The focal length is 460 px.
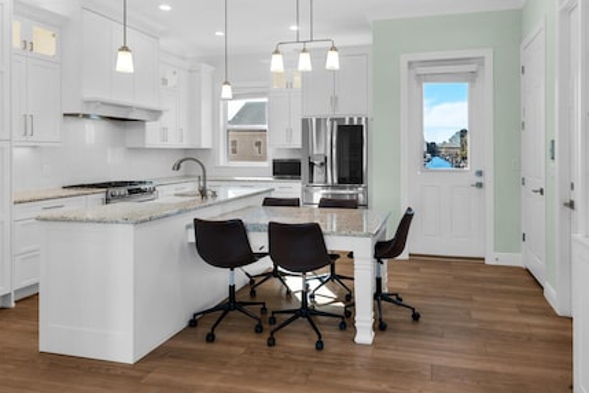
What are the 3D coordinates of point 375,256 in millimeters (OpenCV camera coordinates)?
(596, 429, 3326)

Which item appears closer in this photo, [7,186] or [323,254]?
[323,254]

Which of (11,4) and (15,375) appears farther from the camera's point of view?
(11,4)

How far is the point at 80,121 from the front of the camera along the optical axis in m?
5.31

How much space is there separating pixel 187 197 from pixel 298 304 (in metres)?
1.30

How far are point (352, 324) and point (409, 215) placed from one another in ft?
2.97

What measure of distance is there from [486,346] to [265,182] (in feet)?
13.4

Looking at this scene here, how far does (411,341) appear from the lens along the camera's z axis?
10.0 feet

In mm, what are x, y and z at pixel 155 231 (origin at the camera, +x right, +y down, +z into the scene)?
(-861, 212, 3008)

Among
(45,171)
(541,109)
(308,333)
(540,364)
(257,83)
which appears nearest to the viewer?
(540,364)

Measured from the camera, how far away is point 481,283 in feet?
14.0

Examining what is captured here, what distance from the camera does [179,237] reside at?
3276 millimetres

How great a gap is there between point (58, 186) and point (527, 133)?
495 centimetres

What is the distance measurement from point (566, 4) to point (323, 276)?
3046 millimetres

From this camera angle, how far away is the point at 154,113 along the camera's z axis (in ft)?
20.0

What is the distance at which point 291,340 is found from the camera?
3.16 metres

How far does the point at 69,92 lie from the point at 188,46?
2.39 meters

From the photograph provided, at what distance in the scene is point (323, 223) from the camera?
324 cm

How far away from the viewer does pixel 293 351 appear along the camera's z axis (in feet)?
9.80

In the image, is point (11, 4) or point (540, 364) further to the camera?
point (11, 4)

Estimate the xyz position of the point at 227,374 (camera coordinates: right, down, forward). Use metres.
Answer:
(-0.37, 0.99, 2.71)

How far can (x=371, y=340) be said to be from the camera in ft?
9.98

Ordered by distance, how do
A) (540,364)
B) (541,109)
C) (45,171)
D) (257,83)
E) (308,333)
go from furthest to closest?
1. (257,83)
2. (45,171)
3. (541,109)
4. (308,333)
5. (540,364)
